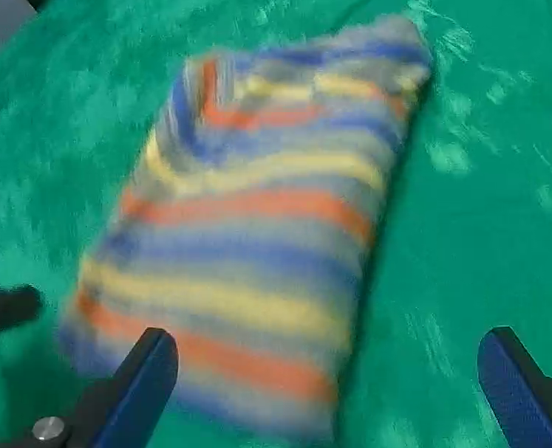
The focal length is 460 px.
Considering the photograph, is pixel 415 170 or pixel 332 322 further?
pixel 415 170

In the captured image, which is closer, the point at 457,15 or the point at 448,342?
the point at 448,342

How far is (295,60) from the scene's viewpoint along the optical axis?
1.001ft

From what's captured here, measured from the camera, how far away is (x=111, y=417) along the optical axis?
77 mm

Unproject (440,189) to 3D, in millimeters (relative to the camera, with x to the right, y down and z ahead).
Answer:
(80, -17, 213)

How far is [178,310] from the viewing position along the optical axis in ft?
0.762

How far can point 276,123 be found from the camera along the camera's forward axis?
28.0 centimetres

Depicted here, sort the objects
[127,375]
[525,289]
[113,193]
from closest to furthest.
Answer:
1. [127,375]
2. [525,289]
3. [113,193]

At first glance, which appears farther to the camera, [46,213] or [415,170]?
[46,213]

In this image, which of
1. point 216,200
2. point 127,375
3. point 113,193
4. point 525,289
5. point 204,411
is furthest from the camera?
point 113,193

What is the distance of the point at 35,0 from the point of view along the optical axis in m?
1.806

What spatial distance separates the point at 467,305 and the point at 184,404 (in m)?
0.141

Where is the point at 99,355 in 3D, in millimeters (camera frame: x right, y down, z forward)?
(-104, 76, 245)

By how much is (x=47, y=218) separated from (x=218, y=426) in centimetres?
27.8

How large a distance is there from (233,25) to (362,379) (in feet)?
1.227

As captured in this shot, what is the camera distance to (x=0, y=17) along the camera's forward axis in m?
1.653

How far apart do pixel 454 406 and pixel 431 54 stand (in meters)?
0.214

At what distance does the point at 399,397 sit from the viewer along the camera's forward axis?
0.169 metres

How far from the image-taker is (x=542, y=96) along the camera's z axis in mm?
215

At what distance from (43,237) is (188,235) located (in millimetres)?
195

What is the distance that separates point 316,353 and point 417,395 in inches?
1.78

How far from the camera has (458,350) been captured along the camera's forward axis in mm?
168

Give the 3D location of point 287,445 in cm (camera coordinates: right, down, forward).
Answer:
(0.3, 9.4, 17.9)
